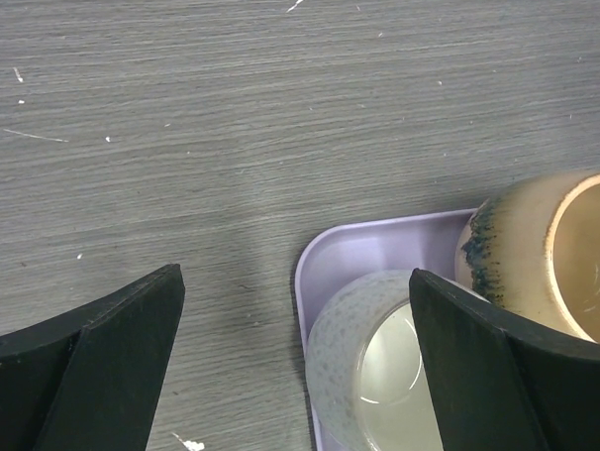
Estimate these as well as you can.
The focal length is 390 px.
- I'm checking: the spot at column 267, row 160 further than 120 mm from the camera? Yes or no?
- yes
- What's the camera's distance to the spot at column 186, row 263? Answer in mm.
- 231 mm
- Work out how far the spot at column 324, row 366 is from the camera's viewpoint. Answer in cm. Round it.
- 17 cm
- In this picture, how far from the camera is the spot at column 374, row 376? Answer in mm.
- 223 mm
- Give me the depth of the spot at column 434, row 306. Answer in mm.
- 122 mm
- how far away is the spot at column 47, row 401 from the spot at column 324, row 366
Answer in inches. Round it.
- 5 in
